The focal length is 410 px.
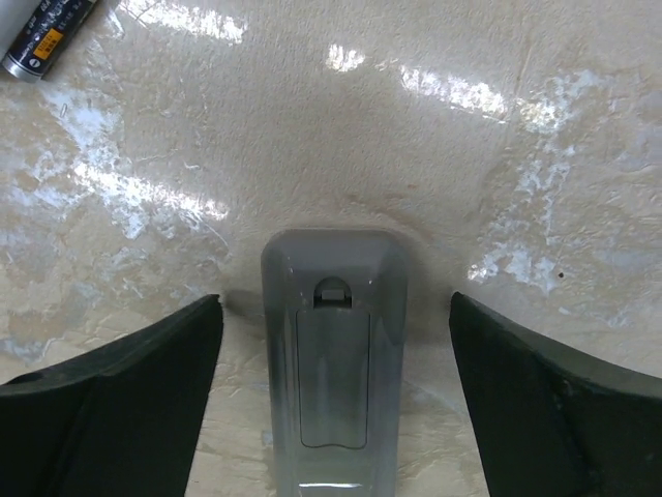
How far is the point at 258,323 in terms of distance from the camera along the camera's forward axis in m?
0.160

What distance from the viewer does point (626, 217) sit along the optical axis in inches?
5.50

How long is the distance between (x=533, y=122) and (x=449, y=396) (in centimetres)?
10.9

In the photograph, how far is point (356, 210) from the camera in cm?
14.3

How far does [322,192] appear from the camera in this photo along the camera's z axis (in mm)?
141

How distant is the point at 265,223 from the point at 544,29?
10.8 cm

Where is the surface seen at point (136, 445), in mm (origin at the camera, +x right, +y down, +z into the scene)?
(-44, 41, 86)

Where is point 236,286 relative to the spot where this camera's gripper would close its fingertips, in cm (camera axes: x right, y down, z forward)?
(-3.8, -0.6, 0.5)

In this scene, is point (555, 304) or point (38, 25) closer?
point (38, 25)

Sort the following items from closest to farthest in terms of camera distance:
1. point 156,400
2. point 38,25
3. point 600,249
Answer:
point 156,400, point 38,25, point 600,249

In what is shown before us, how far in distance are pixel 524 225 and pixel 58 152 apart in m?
0.165

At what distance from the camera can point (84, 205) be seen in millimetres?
146

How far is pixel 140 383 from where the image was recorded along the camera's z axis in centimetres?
8.8

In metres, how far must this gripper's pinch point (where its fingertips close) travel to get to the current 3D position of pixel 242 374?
0.053

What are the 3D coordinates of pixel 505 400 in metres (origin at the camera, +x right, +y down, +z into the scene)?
(0.041, 0.036, 0.100)

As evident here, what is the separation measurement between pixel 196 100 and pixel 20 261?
0.312 ft

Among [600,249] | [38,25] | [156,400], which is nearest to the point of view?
[156,400]

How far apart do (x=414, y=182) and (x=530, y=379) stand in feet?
0.244

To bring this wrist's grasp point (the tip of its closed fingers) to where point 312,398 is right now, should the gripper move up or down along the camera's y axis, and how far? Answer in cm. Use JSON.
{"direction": "down", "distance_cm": 3.3}

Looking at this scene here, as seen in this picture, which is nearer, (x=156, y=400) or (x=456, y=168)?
(x=156, y=400)

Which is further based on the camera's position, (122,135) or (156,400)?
(122,135)

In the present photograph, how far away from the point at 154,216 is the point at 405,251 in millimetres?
92

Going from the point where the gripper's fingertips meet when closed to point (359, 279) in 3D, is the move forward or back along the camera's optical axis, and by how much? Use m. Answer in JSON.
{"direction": "back", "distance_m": 0.018}

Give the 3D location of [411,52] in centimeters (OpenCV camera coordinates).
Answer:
(2.2, -6.3, 12.5)

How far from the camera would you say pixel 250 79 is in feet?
0.426

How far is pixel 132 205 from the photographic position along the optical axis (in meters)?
0.145

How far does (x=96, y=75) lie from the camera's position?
13.1 centimetres
